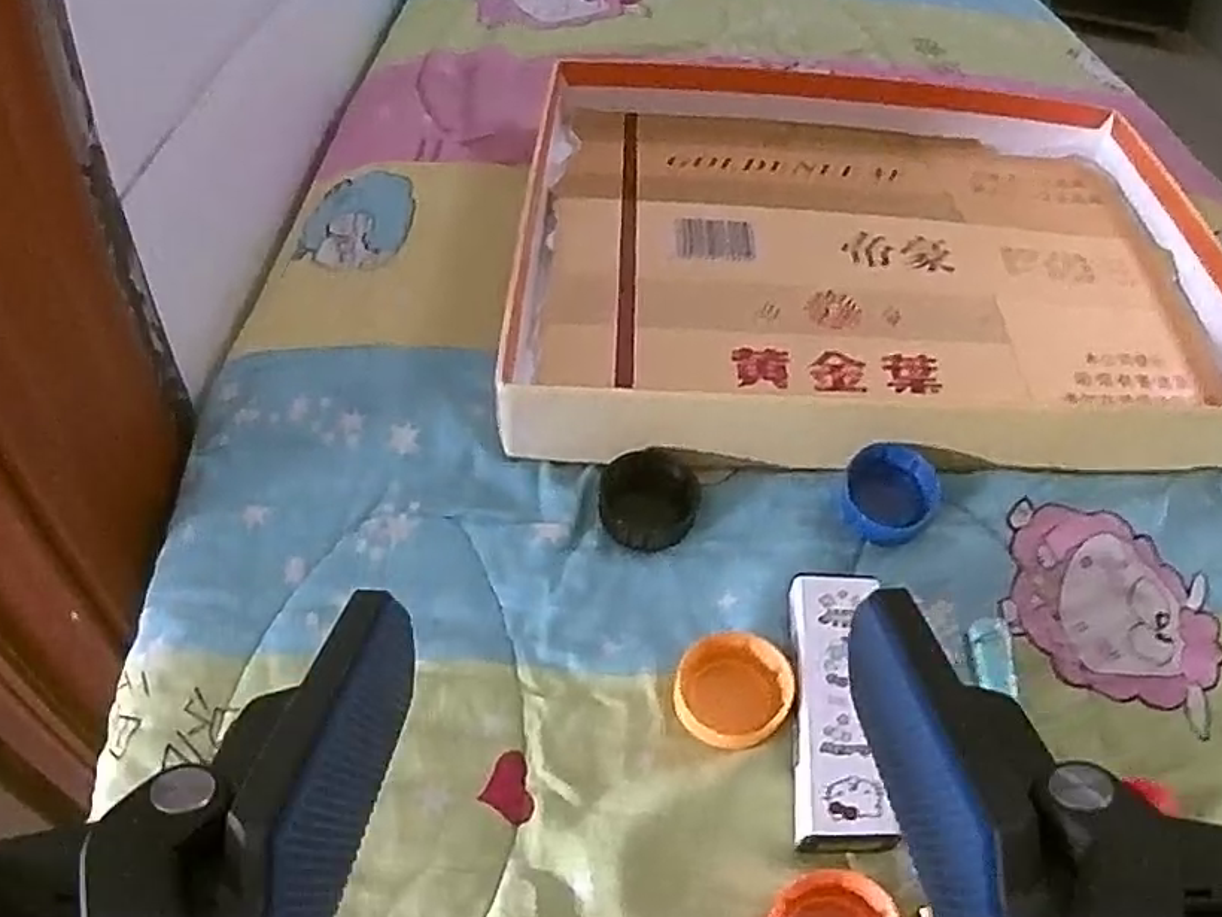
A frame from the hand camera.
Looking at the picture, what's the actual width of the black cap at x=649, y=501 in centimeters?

approx. 3.0cm

